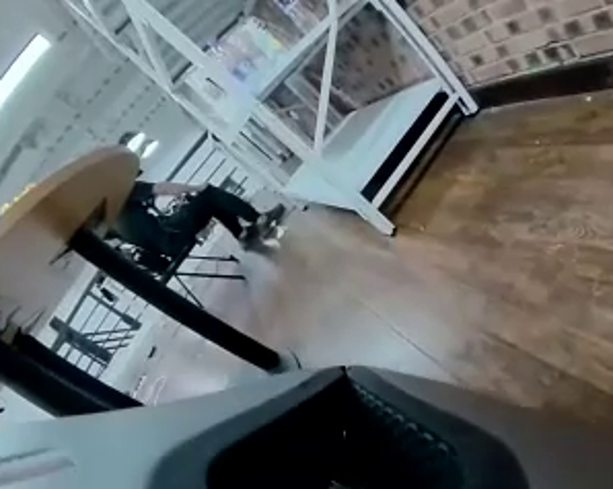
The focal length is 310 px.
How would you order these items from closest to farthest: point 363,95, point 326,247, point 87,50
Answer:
1. point 326,247
2. point 363,95
3. point 87,50

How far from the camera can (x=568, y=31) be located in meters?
0.464

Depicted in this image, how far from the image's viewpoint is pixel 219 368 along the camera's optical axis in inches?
50.60

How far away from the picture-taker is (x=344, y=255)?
107.8cm

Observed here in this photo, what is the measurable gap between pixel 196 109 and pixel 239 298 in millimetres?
991

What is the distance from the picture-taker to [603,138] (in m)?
0.463

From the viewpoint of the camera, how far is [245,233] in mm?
2165

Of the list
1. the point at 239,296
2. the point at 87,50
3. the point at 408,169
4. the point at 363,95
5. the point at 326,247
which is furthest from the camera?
the point at 87,50

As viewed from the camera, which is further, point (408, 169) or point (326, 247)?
point (326, 247)

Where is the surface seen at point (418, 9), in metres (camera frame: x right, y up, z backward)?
(0.316, 0.705, -0.735)

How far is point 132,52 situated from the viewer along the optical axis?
1311mm

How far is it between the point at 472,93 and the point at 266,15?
1.079 meters

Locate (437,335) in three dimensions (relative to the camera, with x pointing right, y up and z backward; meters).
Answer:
(0.262, -0.192, -0.588)

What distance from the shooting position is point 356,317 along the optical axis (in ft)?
2.728

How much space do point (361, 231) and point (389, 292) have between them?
352 millimetres

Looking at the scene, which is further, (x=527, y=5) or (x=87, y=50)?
(x=87, y=50)

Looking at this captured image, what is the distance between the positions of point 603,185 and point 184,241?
170.6 centimetres

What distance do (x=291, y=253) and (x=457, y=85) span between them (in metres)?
1.007

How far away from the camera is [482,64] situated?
0.755 meters

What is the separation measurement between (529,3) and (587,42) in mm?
166

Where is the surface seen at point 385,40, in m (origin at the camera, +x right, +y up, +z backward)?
(0.269, 0.741, -0.957)

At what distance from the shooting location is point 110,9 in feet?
3.329

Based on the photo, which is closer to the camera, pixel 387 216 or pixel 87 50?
pixel 387 216
